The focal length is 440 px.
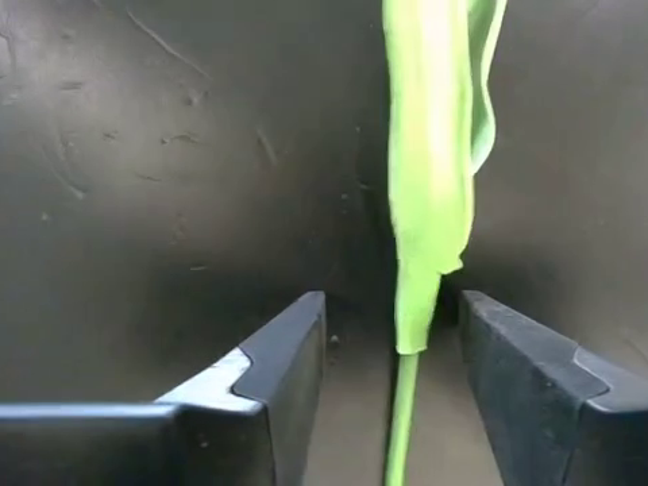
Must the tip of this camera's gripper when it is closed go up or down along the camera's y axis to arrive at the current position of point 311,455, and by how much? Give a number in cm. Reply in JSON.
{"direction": "down", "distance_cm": 3.7}

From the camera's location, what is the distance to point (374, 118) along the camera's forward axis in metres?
0.106

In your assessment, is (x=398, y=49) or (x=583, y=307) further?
(x=583, y=307)

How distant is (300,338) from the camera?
0.254 ft

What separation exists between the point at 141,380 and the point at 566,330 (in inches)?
4.31

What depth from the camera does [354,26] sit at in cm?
10.4

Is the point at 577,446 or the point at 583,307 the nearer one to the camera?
the point at 577,446

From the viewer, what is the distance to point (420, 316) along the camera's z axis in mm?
98

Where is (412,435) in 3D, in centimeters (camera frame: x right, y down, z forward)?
(2.3, 4.9, 11.1)

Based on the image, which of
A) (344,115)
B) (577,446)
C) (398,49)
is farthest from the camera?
(344,115)

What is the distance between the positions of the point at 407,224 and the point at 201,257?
0.052 meters

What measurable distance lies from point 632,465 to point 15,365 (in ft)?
0.434

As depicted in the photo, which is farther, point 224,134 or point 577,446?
point 224,134

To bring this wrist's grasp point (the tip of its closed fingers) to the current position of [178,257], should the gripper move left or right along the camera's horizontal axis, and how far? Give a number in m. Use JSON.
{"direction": "left", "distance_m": 0.055}

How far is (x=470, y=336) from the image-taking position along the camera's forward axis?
0.309 ft

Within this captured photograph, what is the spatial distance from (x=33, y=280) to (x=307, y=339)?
7.8 centimetres

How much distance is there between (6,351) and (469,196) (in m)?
0.119

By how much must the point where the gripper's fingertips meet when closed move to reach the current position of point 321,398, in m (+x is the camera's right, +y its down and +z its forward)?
(-0.020, 0.022, 0.004)

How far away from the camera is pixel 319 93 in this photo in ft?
0.347

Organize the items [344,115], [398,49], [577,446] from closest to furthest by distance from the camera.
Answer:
[577,446] < [398,49] < [344,115]

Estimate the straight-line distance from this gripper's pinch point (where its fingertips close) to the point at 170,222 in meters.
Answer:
0.062

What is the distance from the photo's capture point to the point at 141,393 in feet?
0.372

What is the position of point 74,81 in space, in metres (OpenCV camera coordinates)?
(-0.059, -0.038, 0.107)

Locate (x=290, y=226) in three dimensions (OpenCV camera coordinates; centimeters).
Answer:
(-0.8, -0.4, 11.0)

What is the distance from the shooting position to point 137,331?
0.114 metres

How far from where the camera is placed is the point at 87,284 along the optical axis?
11.4cm
